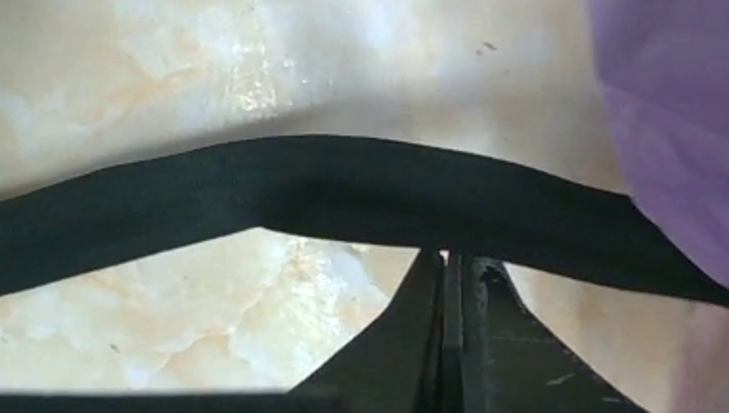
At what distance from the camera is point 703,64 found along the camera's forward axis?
0.326 ft

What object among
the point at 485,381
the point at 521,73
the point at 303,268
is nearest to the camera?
the point at 485,381

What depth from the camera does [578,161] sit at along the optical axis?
6.62 inches

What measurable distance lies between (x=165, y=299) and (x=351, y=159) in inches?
2.31

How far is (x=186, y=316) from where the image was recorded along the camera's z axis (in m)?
0.20

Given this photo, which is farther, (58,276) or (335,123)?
(58,276)

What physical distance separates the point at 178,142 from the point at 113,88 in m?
0.02

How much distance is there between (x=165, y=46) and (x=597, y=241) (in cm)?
9.9

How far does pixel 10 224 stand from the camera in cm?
20.0

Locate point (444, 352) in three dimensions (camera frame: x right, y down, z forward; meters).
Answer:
(0.009, 0.016, 0.094)

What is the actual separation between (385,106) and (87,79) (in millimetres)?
66

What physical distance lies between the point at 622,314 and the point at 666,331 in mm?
10

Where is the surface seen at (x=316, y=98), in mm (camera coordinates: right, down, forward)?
(-10, -23, 176)

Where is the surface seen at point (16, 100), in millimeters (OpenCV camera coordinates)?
(-77, -24, 191)

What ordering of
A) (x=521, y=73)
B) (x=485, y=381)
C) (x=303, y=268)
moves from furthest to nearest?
(x=303, y=268), (x=521, y=73), (x=485, y=381)

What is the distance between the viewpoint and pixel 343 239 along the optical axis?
18.1 cm

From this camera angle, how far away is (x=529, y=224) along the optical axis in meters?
0.17

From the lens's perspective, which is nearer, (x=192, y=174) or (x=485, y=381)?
(x=485, y=381)

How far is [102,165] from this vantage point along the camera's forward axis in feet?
0.63

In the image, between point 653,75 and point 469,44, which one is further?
point 469,44

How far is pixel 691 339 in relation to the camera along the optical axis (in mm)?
173

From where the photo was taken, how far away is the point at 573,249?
16.6 centimetres
